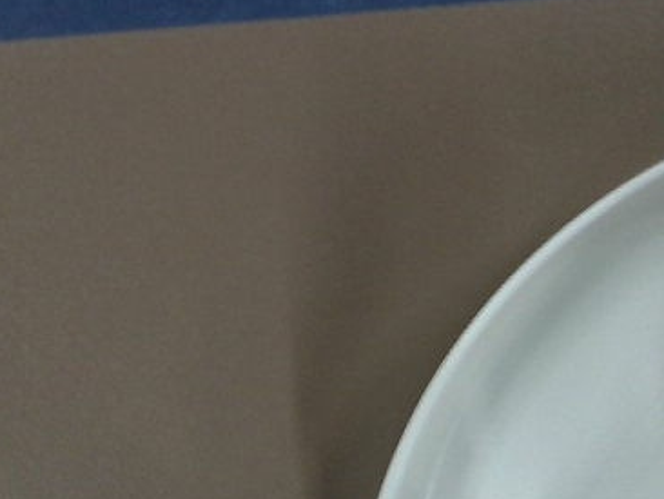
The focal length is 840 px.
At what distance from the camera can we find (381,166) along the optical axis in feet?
0.52

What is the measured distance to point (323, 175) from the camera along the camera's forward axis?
0.518ft

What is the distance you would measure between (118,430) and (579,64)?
4.41 inches

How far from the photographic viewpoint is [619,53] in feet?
0.51

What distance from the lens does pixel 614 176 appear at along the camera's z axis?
161 mm

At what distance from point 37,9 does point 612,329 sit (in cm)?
12.2

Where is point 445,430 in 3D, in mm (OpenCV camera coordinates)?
(21, 33, 157)

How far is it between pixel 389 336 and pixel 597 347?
0.04m

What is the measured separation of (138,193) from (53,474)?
5.7 cm

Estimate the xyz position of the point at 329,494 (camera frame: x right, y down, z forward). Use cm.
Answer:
(-0.1, 4.8, 16.8)

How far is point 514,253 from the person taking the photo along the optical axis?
0.16m

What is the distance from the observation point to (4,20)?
0.495 feet

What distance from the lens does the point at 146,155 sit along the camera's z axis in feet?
0.51

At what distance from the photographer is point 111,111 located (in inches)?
6.07

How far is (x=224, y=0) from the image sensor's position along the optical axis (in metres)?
0.15

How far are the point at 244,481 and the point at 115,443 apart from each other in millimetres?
26

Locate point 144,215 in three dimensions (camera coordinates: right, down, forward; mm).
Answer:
(-35, -6, 158)
